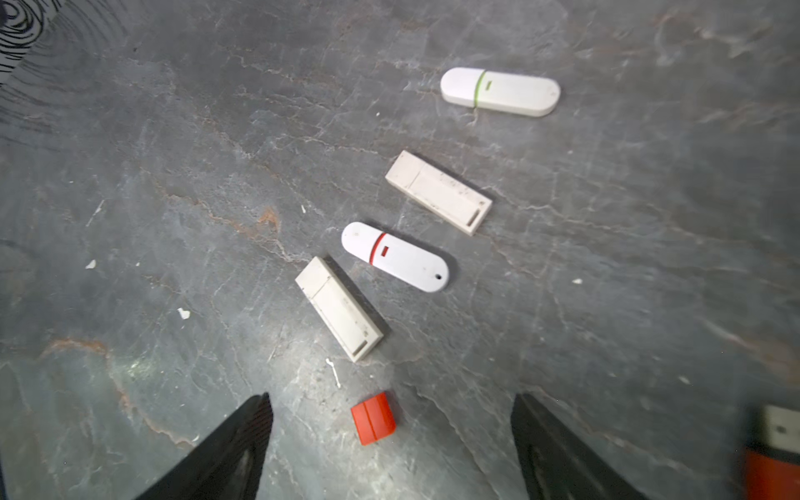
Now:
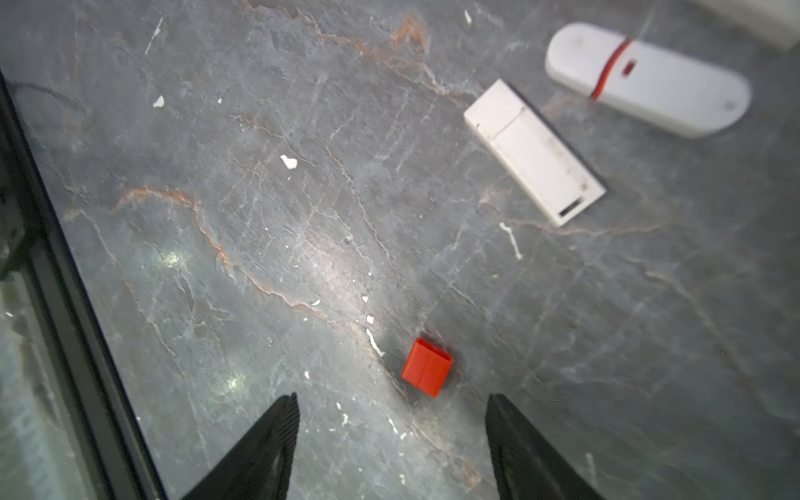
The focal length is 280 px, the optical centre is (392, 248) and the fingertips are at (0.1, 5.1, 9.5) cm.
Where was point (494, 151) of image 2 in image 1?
[313, 306]
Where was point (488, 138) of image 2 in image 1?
[309, 298]
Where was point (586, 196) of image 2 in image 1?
[368, 339]
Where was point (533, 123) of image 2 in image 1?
[335, 287]
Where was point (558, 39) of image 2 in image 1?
[346, 231]
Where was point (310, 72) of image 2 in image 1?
[203, 244]
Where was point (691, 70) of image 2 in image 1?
[418, 253]
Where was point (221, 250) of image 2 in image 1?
[123, 394]
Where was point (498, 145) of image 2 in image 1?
[315, 303]
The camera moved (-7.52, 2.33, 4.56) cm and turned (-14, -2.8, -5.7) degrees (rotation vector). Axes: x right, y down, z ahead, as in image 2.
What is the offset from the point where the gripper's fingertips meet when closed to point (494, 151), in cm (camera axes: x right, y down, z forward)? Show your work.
In image 1: (313, 306)
Lens distortion: small
Corrected for the turn = (313, 306) rotated by (14, 2.8, 5.7) degrees = (327, 229)
Shift in x = 327 − 494 = -167 px
Pixels from centre = 327 − 392 = -65 px
Depth = (focal length × move right − pixels from centre × move ahead) ÷ shift = (280 × (-7.52) − (-65) × 4.56) ÷ (-167) = (-2105.6 − (-296.4)) ÷ (-167) = -1809.2 ÷ (-167) = 10.8 cm
Right of the camera ≈ 4.0 cm
Down from the camera ≈ -3.5 cm
Offset = (right, down, depth) − fingertips = (4.0, -3.5, 10.8) − (0.1, 5.1, 9.5) = (3.9, -8.6, 1.3) cm
If I closed now, would that point be between the fingertips? no
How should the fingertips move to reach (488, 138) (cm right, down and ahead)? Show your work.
In image 1: (309, 298)
Lens distortion: small
Corrected for the turn = (309, 298) rotated by (14, 2.8, 5.7) degrees = (323, 221)
Shift in x = 323 − 488 = -165 px
Pixels from centre = 323 − 392 = -69 px
Depth = (focal length × move right − pixels from centre × move ahead) ÷ shift = (280 × (-7.52) − (-69) × 4.56) ÷ (-165) = (-2105.6 − (-314.64)) ÷ (-165) = -1790.96 ÷ (-165) = 10.9 cm
Right of the camera ≈ 3.8 cm
Down from the camera ≈ -4.0 cm
Offset = (right, down, depth) − fingertips = (3.8, -4.0, 10.9) − (0.1, 5.1, 9.5) = (3.7, -9.1, 1.4) cm
If I closed now, would that point be between the fingertips? no
